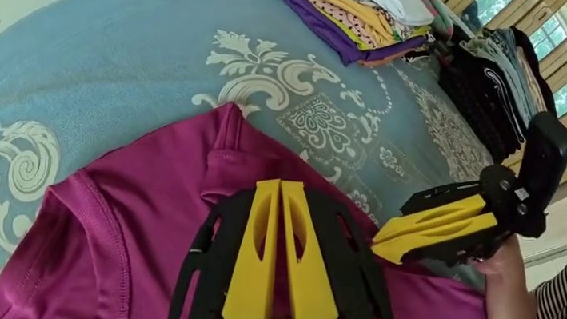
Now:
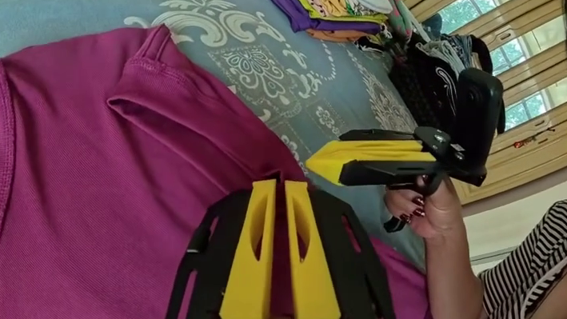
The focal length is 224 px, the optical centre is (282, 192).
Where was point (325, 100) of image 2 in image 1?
[386, 138]
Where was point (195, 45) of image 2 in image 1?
[263, 114]
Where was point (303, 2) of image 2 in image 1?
[350, 34]
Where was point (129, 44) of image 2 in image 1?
[206, 132]
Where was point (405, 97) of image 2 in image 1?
[457, 104]
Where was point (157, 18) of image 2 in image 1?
[221, 92]
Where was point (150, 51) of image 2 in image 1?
[228, 140]
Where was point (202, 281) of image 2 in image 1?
on the gripper
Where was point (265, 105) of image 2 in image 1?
[336, 163]
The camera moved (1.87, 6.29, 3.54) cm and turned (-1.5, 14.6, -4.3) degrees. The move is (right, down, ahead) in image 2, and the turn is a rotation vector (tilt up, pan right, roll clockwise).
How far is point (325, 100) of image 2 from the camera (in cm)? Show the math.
In image 1: (386, 138)
Lens distortion: too large to triangulate
Estimated depth ≈ 36.0 cm
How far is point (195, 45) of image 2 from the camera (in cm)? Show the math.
In image 1: (263, 114)
Lens distortion: too large to triangulate
Estimated depth ≈ 22.0 cm
